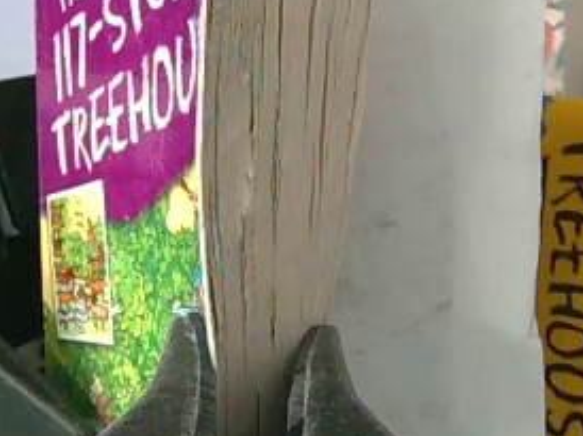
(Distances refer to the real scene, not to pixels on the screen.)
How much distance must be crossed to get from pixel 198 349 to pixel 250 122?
36mm

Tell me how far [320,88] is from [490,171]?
0.059m

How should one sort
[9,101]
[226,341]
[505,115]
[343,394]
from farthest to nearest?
1. [9,101]
2. [505,115]
3. [226,341]
4. [343,394]

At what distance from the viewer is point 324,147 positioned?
0.139 meters

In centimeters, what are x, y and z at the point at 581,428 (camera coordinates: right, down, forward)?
(9.2, 6.7, 26.0)

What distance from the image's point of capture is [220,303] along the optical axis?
12.8cm

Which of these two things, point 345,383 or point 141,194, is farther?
point 141,194

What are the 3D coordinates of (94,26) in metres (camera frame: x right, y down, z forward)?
(-0.041, -0.040, 0.176)

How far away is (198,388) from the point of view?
11.0cm

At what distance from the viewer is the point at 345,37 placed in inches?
5.53

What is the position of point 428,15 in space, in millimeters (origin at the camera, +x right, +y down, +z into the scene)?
(30, -44, 182)

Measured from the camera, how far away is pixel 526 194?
0.181 m

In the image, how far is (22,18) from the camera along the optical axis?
0.739m

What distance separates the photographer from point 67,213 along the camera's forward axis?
0.628ft

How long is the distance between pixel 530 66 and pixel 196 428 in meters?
0.119

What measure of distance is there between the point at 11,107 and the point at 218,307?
172 mm

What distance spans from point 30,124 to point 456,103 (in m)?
0.152

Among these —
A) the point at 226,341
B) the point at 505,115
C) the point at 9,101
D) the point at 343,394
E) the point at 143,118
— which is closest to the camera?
the point at 343,394

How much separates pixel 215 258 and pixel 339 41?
42mm

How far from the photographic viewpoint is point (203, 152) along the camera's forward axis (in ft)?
0.412

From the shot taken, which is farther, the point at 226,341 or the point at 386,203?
the point at 386,203

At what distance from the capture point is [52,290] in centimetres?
19.9
